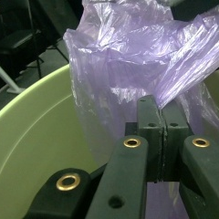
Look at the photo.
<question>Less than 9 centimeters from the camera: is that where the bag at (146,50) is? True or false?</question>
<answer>false</answer>
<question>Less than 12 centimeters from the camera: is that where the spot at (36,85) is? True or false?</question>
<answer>false</answer>
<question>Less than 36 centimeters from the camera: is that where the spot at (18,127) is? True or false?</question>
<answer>true</answer>
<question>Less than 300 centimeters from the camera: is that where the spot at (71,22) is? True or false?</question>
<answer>true</answer>
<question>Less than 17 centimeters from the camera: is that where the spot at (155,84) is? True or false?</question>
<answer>true</answer>
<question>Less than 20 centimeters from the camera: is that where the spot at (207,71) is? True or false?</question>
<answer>true</answer>
